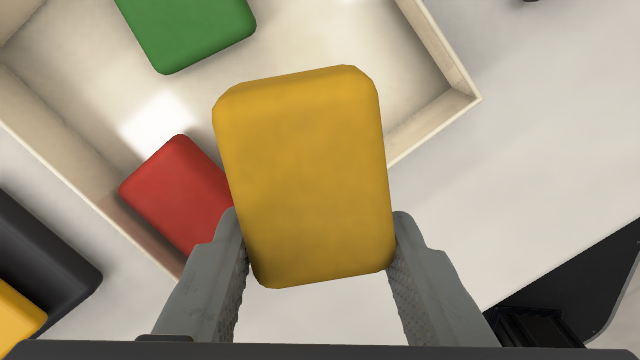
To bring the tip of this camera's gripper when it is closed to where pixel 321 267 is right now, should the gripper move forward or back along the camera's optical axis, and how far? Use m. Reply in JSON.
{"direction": "back", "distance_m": 0.030}

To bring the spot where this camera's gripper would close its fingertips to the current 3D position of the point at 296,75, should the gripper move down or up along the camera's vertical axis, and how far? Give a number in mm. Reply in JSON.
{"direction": "up", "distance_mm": 53}

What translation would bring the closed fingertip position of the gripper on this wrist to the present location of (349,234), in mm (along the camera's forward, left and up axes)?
(-34, -10, 3)

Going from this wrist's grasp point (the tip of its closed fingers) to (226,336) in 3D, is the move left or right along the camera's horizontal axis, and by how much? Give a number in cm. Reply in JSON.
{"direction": "left", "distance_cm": 2.3}

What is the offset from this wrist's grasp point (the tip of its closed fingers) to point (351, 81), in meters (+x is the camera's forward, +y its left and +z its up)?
(-0.048, -0.010, 0.048)

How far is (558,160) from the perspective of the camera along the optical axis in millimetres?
336

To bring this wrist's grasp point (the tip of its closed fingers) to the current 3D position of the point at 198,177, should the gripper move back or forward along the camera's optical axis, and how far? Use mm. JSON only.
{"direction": "forward", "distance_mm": 127}

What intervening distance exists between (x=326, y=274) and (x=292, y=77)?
64mm

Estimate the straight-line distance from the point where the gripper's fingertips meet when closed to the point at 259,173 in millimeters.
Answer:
51

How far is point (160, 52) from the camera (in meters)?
0.258

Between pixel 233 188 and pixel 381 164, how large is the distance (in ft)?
0.148

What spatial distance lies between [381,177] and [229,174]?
4.6 cm

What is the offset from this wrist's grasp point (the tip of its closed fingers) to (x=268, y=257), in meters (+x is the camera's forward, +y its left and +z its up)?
(-0.032, 0.016, -0.004)

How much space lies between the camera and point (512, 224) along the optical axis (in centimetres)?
35.6

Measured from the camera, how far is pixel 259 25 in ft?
0.939

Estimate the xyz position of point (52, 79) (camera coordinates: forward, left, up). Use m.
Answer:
(0.295, 0.191, 0.072)

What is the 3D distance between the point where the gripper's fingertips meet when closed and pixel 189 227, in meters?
0.171

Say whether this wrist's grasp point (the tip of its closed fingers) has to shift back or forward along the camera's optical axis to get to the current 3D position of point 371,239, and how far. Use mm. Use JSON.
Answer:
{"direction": "back", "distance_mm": 33}

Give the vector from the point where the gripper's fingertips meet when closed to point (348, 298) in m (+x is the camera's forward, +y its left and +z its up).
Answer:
(0.216, -0.027, -0.089)

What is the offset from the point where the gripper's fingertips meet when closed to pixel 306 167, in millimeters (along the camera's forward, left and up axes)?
(-42, 3, 24)
